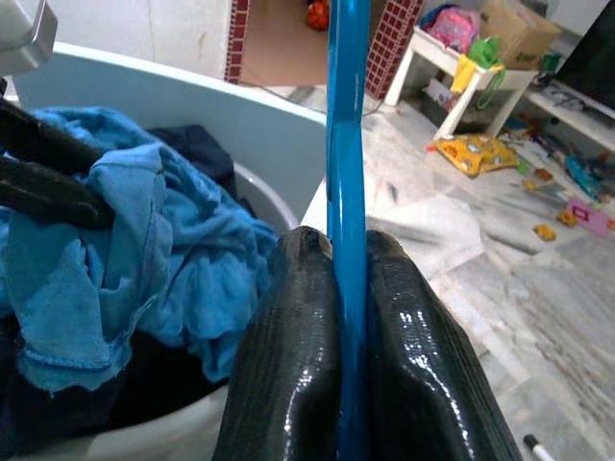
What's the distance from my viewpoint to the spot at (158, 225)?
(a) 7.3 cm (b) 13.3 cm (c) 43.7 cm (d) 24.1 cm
(d)
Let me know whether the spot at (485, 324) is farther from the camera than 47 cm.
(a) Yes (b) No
(a)
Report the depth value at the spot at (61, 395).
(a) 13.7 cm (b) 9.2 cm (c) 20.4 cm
(c)
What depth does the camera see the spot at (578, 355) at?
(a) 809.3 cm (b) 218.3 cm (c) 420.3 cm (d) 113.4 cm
(d)
